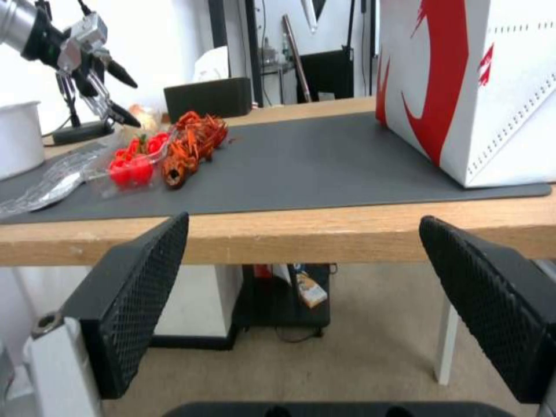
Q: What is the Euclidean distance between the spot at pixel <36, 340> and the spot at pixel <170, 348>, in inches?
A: 52 inches
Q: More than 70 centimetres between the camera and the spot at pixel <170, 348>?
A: yep
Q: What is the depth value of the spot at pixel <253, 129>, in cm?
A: 60 centimetres
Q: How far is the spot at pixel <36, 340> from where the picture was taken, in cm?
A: 6 centimetres
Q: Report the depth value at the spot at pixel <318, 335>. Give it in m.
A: 1.20 metres
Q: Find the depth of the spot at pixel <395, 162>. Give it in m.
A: 0.33 metres
